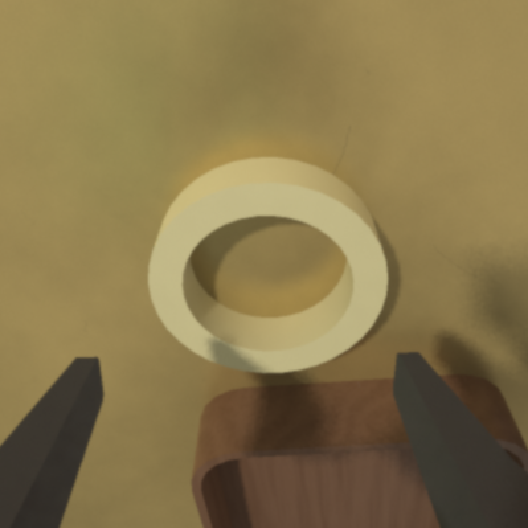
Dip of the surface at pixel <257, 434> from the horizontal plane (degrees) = 90
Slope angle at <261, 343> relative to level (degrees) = 89
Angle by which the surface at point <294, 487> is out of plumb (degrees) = 90
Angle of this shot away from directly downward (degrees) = 36
